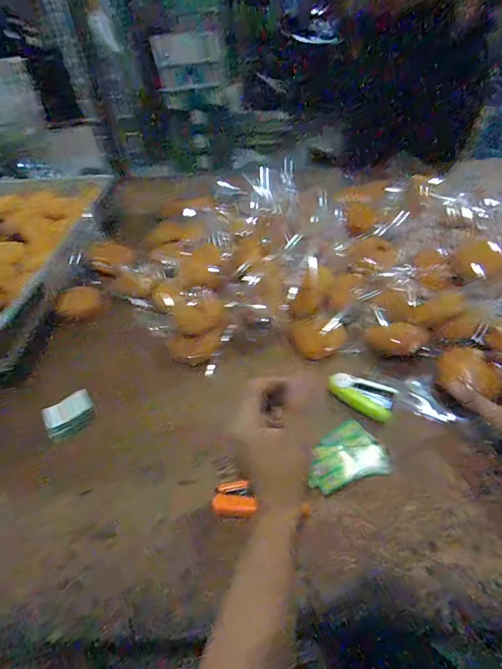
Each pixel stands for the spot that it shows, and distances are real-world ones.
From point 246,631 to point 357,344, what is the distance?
38.6 cm

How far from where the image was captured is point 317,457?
0.468 meters

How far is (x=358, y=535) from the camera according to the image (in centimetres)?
40.9

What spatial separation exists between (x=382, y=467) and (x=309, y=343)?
0.208 metres

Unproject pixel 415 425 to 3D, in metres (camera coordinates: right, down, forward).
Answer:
(0.213, 0.118, 0.514)

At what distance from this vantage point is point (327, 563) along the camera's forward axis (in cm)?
38.8

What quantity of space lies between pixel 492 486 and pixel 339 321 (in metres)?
0.283

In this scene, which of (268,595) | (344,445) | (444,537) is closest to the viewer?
(268,595)

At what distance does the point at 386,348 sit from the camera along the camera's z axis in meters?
0.573

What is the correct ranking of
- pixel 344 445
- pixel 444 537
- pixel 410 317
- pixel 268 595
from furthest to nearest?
pixel 410 317 > pixel 344 445 > pixel 444 537 > pixel 268 595

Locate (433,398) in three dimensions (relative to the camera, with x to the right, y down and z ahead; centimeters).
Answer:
(24.0, 8.4, 51.8)

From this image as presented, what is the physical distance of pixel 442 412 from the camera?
19.91 inches

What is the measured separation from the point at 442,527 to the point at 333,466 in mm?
125

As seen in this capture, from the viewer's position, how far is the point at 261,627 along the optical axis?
0.340 meters

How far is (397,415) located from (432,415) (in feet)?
0.139

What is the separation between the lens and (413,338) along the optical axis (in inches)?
21.90

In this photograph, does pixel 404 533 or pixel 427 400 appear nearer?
pixel 404 533

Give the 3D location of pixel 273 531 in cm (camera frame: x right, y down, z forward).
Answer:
(2.3, 19.8, 39.8)

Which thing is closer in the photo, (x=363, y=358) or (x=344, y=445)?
(x=344, y=445)

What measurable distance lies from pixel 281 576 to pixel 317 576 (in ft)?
0.116

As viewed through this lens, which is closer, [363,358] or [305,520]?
[305,520]

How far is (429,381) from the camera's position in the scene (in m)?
0.528

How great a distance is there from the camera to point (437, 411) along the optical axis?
0.510 m
